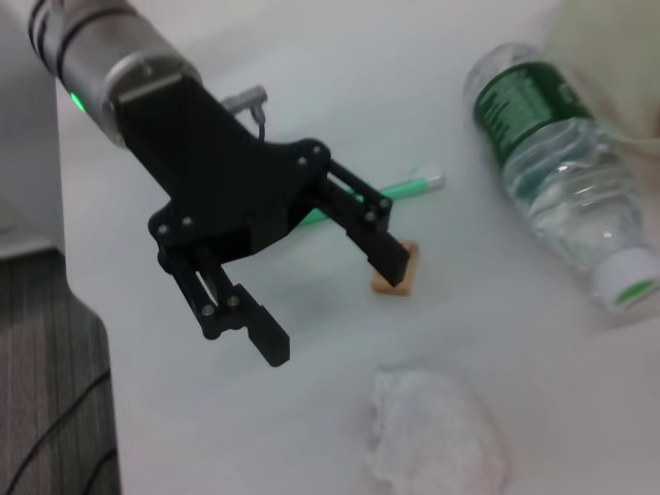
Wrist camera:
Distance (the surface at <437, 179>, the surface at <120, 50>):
21 centimeters
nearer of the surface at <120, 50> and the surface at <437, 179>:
the surface at <120, 50>
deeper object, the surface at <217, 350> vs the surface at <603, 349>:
the surface at <217, 350>
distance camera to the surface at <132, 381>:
37 centimeters
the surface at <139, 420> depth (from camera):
35 centimeters
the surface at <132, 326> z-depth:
39 centimeters
